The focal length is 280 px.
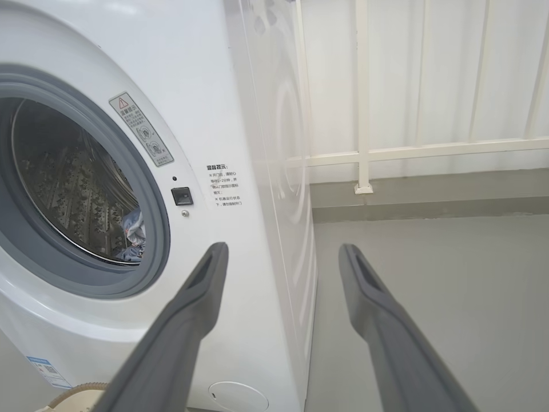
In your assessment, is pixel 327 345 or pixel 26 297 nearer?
pixel 26 297

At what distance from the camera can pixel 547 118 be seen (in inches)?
36.80

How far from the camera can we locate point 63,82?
0.289 meters

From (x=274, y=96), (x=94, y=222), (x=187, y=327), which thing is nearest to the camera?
(x=187, y=327)

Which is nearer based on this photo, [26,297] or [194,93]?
[194,93]

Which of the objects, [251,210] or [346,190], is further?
[346,190]

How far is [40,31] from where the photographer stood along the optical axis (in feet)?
0.859

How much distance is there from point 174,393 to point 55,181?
2.294 feet

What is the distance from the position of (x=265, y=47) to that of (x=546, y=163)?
129.1 cm

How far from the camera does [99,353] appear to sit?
49.4 cm

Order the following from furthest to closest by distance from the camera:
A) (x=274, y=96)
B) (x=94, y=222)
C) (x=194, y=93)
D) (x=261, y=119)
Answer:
(x=94, y=222), (x=274, y=96), (x=261, y=119), (x=194, y=93)

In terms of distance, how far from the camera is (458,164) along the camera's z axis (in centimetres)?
110.3

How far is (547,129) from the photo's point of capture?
0.950 meters

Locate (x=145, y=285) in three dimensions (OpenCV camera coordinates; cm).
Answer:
(-19.3, 11.9, 41.7)

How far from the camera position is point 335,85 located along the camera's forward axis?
3.181 feet

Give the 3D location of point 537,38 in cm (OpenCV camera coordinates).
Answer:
(82.4, -52.7, 82.5)

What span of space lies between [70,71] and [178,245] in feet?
0.743

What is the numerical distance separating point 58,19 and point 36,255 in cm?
38.2

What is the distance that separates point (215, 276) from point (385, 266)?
857 millimetres

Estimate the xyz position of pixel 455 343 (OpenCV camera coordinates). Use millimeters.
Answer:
(388, 296, 589)

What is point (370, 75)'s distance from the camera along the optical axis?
3.125ft

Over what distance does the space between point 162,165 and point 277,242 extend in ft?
0.546

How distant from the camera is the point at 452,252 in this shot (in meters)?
0.852
